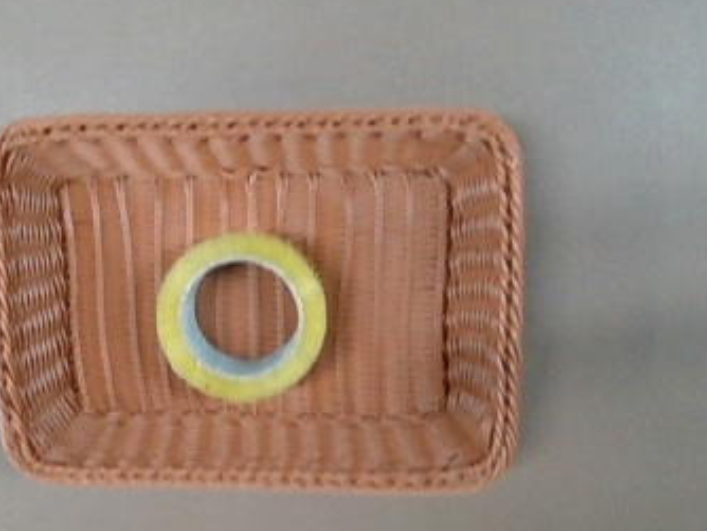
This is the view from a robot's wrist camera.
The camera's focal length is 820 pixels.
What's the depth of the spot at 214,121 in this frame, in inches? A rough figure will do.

20in.

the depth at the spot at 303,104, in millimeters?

577mm.

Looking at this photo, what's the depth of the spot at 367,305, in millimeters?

586mm.

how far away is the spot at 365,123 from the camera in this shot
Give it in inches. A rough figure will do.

21in.

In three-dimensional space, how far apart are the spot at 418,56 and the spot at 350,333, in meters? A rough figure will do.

0.20m.

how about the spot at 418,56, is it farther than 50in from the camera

No.

